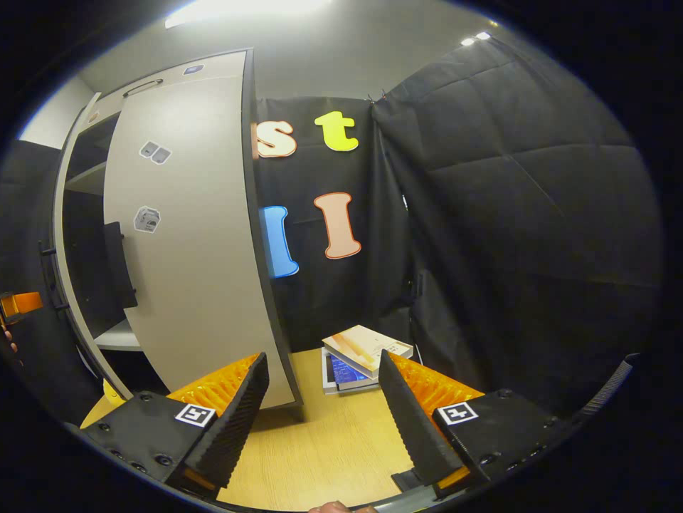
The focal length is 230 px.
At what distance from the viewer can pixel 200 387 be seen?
80mm

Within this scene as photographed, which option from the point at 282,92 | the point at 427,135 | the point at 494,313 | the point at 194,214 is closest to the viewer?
the point at 194,214

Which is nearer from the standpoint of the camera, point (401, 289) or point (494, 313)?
point (494, 313)

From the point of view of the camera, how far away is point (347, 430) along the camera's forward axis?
0.39 meters

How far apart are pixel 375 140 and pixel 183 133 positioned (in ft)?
3.20

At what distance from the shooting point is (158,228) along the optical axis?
26.4cm

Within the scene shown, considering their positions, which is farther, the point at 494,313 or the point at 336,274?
the point at 336,274

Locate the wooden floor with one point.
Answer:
[321, 455]

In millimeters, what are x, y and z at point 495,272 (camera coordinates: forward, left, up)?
(605, -497, -54)

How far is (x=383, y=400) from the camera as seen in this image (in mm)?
494

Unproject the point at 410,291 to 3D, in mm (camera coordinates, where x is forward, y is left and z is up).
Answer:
(1024, -330, -182)

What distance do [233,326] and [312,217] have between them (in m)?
0.65

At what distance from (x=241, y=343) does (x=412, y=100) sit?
1.12m

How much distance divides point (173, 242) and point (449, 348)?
104.1cm

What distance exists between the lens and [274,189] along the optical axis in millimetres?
819

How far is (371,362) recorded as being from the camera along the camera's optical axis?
57.2 cm

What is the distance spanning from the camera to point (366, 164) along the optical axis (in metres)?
1.00

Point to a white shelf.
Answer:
(119, 338)

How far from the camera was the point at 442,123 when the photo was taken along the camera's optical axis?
2.081ft
